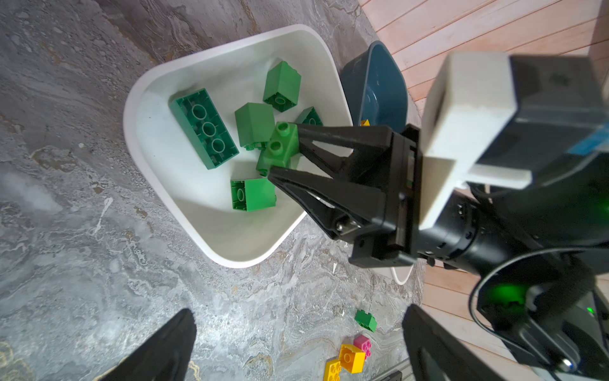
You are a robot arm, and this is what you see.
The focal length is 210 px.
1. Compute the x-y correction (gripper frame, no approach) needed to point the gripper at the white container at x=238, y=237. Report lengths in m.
0.062 metres left, then 0.053 metres down
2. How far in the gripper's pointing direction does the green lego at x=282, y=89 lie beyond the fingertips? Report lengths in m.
Around 0.218 metres
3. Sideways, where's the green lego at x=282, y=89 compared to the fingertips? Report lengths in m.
0.015 metres left
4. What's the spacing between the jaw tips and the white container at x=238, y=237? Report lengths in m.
Around 0.151 metres
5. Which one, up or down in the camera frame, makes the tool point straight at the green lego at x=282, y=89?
Up
